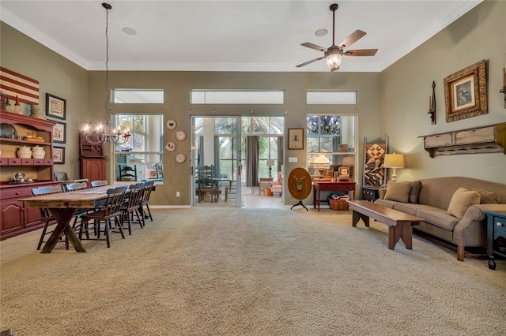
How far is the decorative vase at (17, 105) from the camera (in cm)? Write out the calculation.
Opposite edges: (16, 95), (18, 113)
Actual size ≈ 30.9 cm
Size in pixels = √((18 - 16)² + (113 - 95)²) = 18 px
Focal length ≈ 220 px
Distance from the camera = focal length · actual size / size in pixels = 220 · 30.9 / 18 = 377.7 cm
